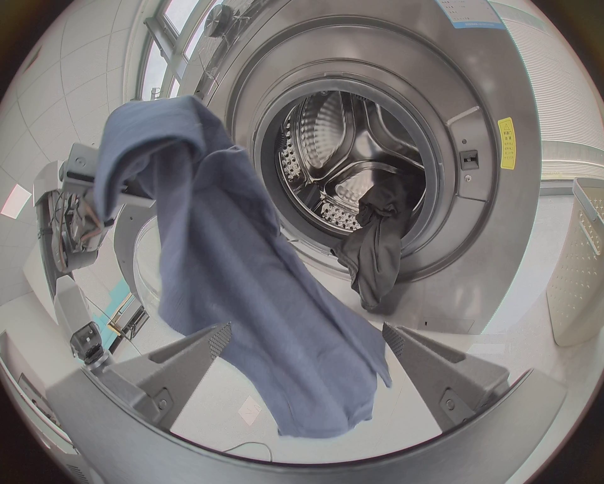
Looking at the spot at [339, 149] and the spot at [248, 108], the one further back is the spot at [339, 149].
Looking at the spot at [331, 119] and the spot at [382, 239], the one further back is the spot at [331, 119].
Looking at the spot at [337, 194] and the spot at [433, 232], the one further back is the spot at [337, 194].
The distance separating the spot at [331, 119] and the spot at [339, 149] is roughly 3.9 inches.
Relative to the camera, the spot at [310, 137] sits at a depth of 19.5 inches.
